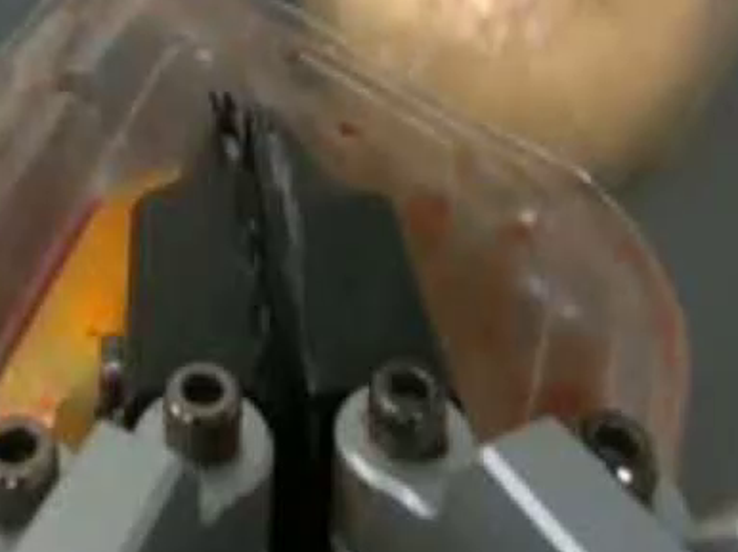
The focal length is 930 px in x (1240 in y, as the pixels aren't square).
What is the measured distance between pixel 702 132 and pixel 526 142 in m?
0.049

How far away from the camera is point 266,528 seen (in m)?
0.094

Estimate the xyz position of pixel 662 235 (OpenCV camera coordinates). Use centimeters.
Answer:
(5.4, -0.7, 19.3)

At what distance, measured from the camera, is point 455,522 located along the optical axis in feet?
0.294

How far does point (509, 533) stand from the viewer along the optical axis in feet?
0.272

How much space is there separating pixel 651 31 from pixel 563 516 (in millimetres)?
108

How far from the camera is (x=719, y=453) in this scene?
172 mm

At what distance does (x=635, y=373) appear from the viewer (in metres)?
0.175

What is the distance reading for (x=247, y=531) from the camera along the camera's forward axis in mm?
92

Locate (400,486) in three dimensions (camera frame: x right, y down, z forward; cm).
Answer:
(0.2, 1.5, 9.3)

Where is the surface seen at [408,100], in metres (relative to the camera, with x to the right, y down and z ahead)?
(0.007, -0.025, 0.180)

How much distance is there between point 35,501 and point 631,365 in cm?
11.8

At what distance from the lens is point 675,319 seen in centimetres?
18.3

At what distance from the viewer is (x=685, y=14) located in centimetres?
17.3

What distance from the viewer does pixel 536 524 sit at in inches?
3.14
